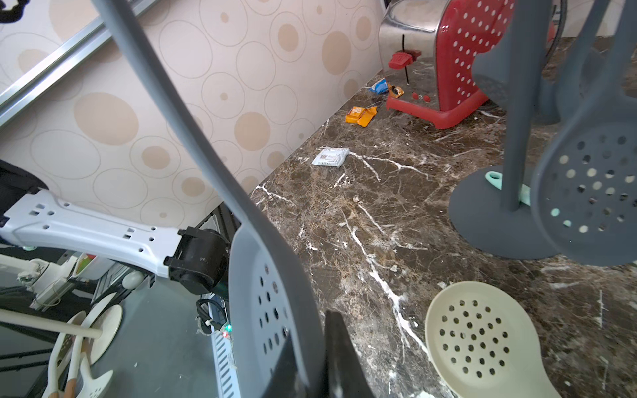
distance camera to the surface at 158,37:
0.47 m
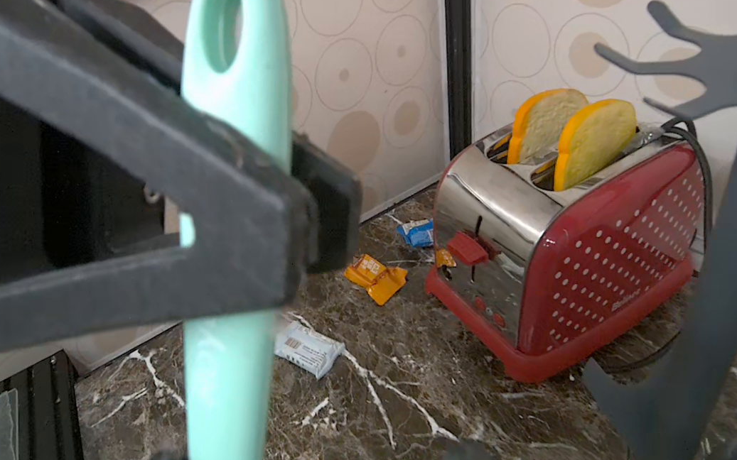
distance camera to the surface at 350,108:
0.75 m
